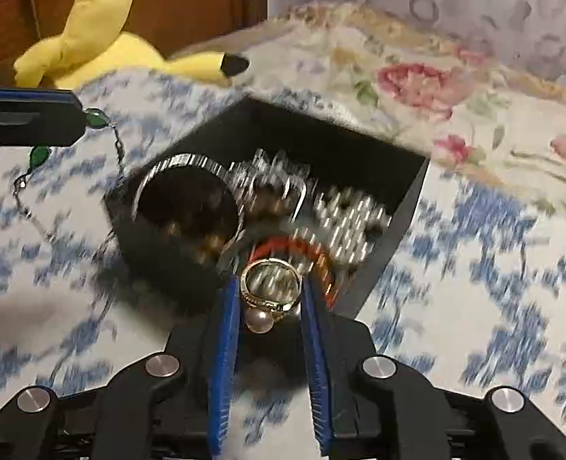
> how far away is the surface at (544, 409) from the camera in this shot
Tell me briefly.
From where the picture was taken, the surface at (544, 409) is about 17.2 centimeters away.
> how far away is the surface at (518, 154) from the camera in this shot
Tell me briefly.
From where the picture was taken, the surface at (518, 154) is about 81.9 centimeters away.
> how far away is the surface at (321, 35) from the camera in this shot
Tell me briefly.
From where the picture was taken, the surface at (321, 35) is about 116.2 centimeters away.
> how far away is the surface at (178, 271) from the camera in this shot
Tell me briefly.
From where the picture was taken, the surface at (178, 271) is about 19.2 centimeters away.
> how far away is the surface at (146, 361) from the camera in this shot
Tell me briefly.
From where the picture was taken, the surface at (146, 361) is about 8.1 centimeters away.
> how far away is the surface at (138, 118) from the camera in this shot
Tell me briefly.
From where the picture was taken, the surface at (138, 118) is about 35.4 centimeters away.
> How far from the camera would you say the surface at (227, 58) is? Tell me briefly.
The surface at (227, 58) has a depth from the camera of 74.1 centimeters.
> Tell me the distance between the surface at (544, 409) and the surface at (146, 361). Tell me briefly.
distance from the surface at (544, 409) to the surface at (146, 361) is roughly 19.7 centimeters
